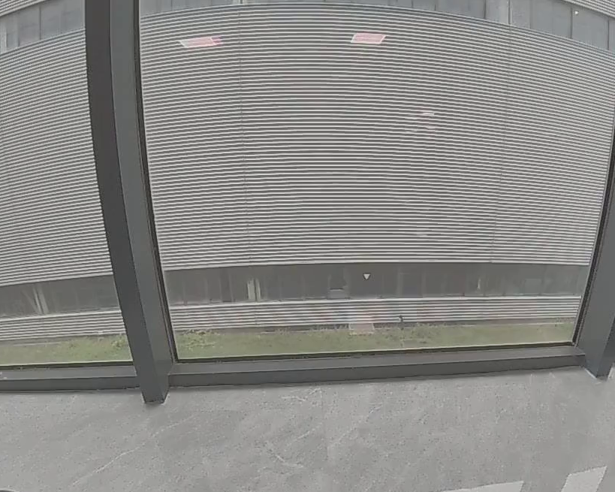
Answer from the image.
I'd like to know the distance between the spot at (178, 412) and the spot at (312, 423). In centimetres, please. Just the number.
39.1
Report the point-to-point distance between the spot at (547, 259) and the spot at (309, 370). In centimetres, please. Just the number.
86.2
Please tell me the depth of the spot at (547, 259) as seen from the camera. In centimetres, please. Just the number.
116.4
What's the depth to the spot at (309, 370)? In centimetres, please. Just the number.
113.2
